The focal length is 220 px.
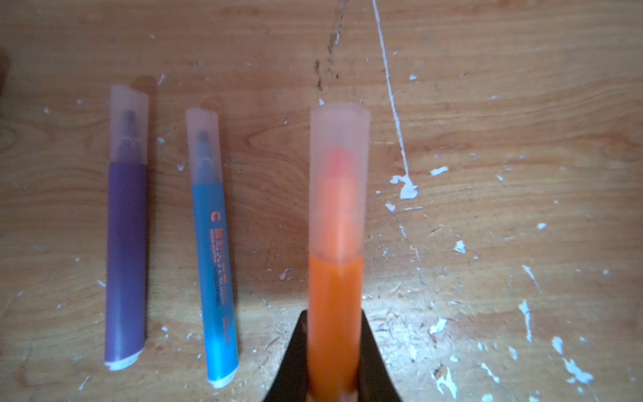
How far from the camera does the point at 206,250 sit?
11.5 centimetres

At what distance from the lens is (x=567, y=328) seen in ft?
0.440

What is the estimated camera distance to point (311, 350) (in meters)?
0.062

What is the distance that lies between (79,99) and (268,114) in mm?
105

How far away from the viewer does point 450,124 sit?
0.433 feet

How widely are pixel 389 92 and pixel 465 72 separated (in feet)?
0.150

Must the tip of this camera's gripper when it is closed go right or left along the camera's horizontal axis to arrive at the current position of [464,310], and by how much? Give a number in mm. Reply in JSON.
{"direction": "right", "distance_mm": 81}

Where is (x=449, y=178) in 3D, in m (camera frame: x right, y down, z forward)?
(0.072, -0.008, 0.132)

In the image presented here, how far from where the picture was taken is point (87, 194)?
4.94 inches

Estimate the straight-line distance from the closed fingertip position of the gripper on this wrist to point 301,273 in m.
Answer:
0.038

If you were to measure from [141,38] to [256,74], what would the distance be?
6.7 centimetres

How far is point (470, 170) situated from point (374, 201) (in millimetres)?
59

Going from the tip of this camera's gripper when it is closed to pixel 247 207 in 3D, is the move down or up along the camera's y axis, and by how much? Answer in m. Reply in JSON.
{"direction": "up", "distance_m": 0.044}

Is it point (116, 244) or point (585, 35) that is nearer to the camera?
point (116, 244)

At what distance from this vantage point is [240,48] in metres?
0.128

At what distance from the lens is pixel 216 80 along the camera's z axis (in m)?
0.128

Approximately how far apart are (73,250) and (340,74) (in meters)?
0.176

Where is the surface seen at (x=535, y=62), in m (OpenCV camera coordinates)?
(0.124, -0.073, 0.133)

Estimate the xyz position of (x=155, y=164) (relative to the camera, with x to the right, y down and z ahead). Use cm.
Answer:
(-9.7, -1.5, 12.7)

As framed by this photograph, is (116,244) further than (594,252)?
No

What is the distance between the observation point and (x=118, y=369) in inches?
4.49

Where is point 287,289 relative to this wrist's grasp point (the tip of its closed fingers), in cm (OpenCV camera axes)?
(-2.1, 0.0, 3.4)

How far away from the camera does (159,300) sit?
127 mm

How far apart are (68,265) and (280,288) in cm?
11.8
